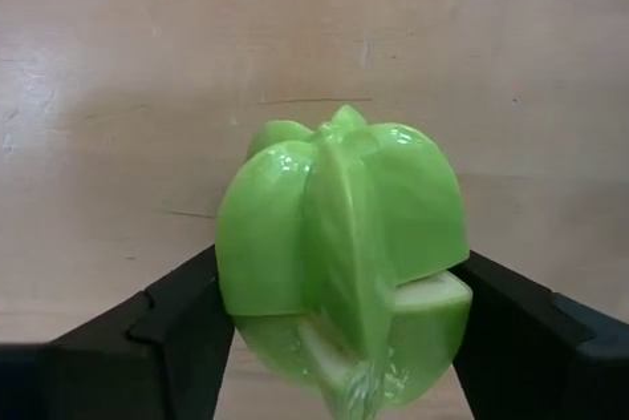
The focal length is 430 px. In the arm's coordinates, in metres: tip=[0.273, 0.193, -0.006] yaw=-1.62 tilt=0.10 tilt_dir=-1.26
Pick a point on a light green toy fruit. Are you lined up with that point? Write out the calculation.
Light green toy fruit: at (343, 241)
Spot straight below the gripper: (342, 260)
Gap right in the image ≈ -0.006 m
Gap up in the image ≈ 0.020 m
Image right, in the arm's axes = (cos(yaw), sin(yaw)) = (cos(-1.62), sin(-1.62)) = (-0.049, -0.999)
Image up, in the arm's axes = (-sin(yaw), cos(yaw)) = (0.999, -0.049)
Move = gap right * image right + gap up * image up = -0.006 * (-0.049, -0.999) + 0.020 * (0.999, -0.049) = (0.020, 0.005) m
Target = tip + move = (0.273, 0.193) + (0.020, 0.005) = (0.293, 0.198) m
Length of the move = sqrt(0.020^2 + 0.005^2) = 0.021 m
Lined up (within 0.02 m)? 0.021 >= 0.02, so no
